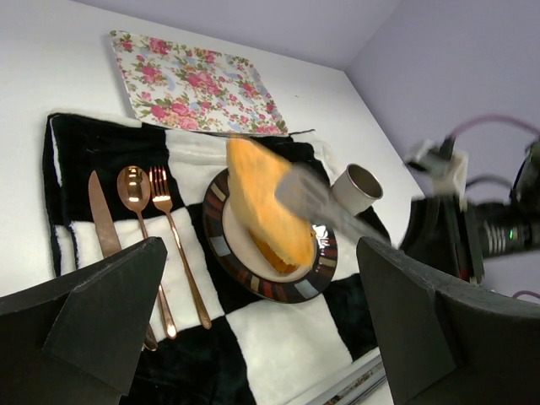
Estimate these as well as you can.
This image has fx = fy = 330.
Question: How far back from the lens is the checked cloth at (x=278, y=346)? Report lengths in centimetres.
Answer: 39.8 cm

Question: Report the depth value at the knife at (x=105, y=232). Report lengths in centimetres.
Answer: 35.9 cm

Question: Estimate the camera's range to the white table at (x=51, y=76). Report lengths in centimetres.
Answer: 44.3 cm

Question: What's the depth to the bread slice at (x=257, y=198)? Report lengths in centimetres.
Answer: 34.2 cm

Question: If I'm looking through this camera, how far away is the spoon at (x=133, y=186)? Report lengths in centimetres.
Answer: 39.3 cm

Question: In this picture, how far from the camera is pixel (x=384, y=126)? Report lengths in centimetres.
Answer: 93.5 cm

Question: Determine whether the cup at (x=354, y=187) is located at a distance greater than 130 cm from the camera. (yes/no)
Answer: no

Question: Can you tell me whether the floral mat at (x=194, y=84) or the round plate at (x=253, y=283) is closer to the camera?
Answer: the round plate

